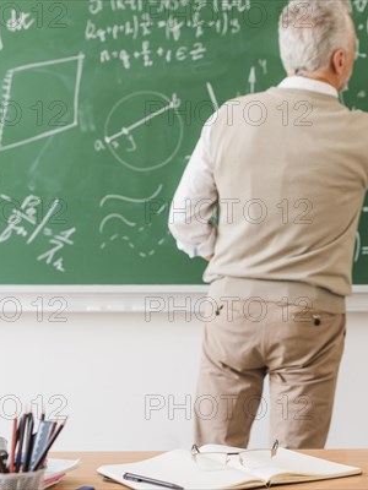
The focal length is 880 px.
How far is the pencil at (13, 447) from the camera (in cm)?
127.7
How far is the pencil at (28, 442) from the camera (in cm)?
130.4
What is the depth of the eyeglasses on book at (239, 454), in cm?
156.9
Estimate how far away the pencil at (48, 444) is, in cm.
130.8
